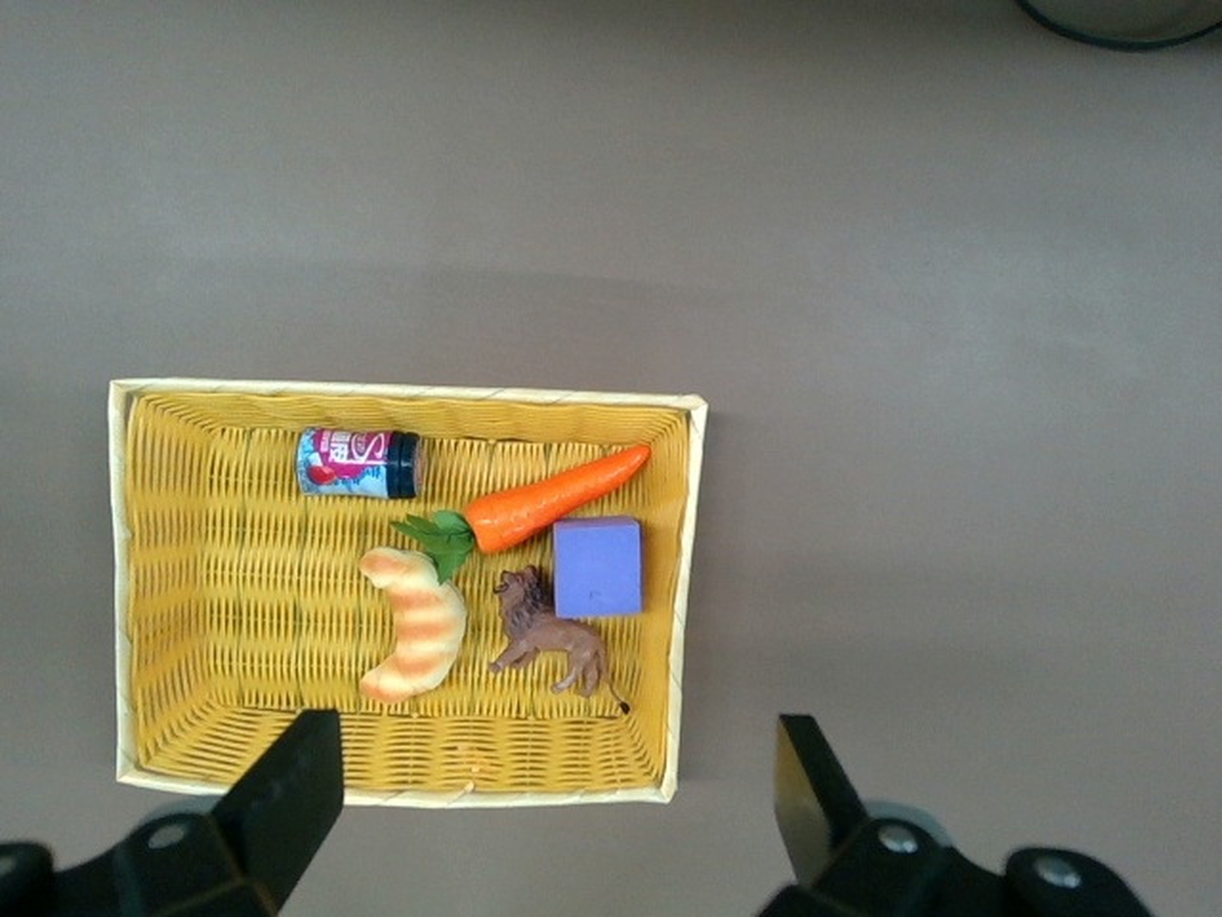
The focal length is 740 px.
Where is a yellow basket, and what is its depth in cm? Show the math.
Location: (128, 575)
Edge pixels: (117, 588), (685, 605)
Size in the image = √((685 − 117)² + (605 − 588)²) = 568 px
Real size ≈ 38.5 cm
Distance from the camera = focal length × real size / size in the image = 740 × 38.5 / 568 = 50.2 cm
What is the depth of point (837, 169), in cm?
55.4
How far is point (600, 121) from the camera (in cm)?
53.8
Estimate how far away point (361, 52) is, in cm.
52.2
